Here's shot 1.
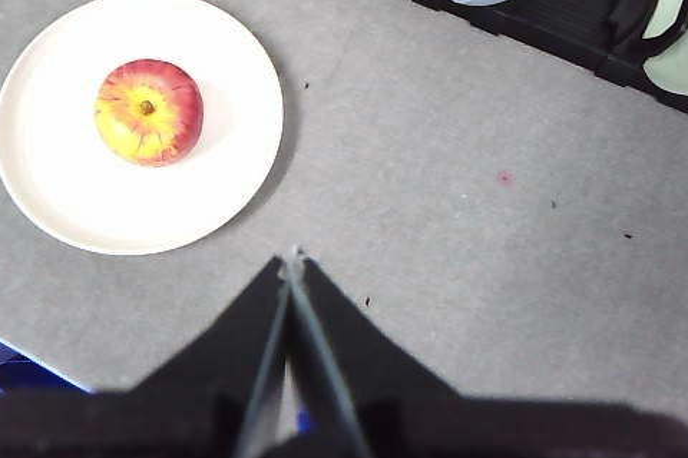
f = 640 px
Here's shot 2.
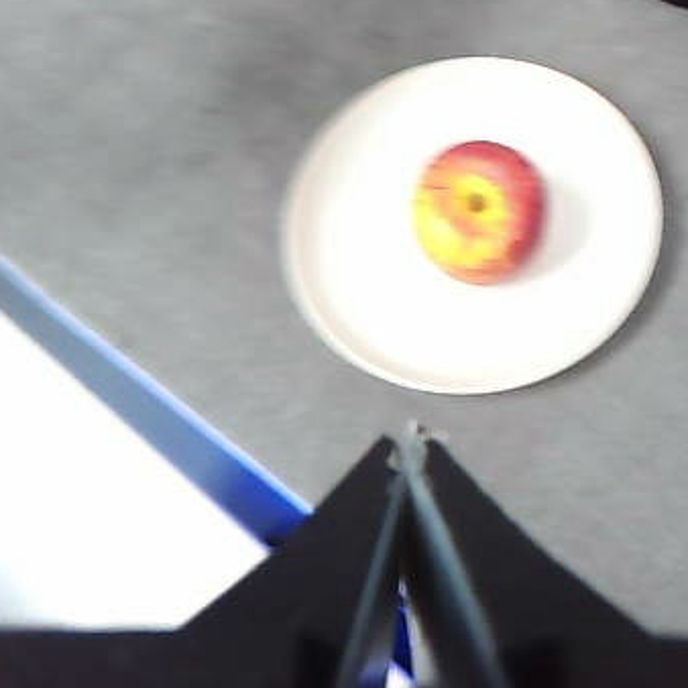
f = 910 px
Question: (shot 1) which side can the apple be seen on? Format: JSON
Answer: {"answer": "left"}

